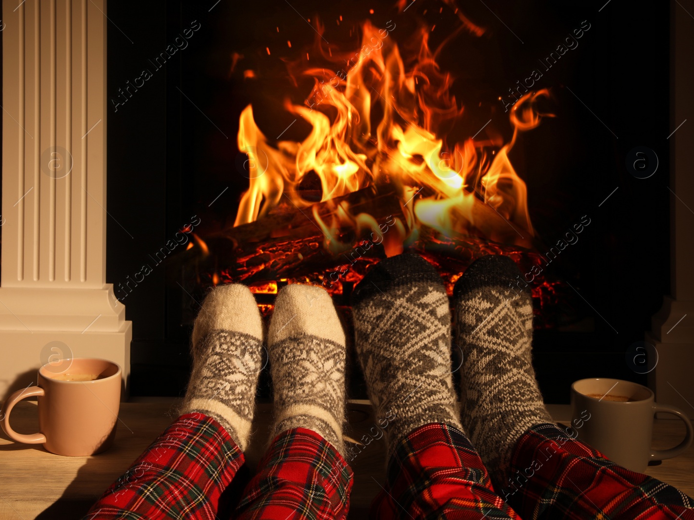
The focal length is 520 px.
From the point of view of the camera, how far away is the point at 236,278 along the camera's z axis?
1.11 meters

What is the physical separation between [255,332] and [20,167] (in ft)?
1.80

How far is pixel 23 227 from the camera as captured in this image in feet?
3.28

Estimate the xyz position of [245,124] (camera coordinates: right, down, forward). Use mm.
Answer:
(-213, -285, 1093)

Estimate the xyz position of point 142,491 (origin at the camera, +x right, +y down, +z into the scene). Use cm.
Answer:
(-22, 25, 57)

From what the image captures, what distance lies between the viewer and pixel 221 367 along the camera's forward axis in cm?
86

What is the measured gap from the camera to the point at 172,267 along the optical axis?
3.56 ft

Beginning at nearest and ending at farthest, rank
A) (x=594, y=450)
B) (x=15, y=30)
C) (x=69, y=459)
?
(x=594, y=450), (x=69, y=459), (x=15, y=30)

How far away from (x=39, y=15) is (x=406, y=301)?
2.81ft

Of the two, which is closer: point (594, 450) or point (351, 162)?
point (594, 450)

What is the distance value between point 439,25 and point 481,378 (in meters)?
0.71

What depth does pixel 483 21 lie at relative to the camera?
1.07m

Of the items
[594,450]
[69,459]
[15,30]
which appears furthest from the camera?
[15,30]

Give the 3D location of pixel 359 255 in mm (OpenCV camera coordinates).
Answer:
(27, -10, 1103)

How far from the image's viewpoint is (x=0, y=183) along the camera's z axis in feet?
3.90

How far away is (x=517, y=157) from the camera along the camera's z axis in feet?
3.55

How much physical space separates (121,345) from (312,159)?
53 centimetres

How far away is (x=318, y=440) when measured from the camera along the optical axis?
2.28ft

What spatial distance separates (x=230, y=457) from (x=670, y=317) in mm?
821

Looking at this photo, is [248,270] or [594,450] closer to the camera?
[594,450]

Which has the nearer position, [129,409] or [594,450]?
[594,450]

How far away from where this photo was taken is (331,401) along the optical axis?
0.84 meters

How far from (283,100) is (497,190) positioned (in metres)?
0.49
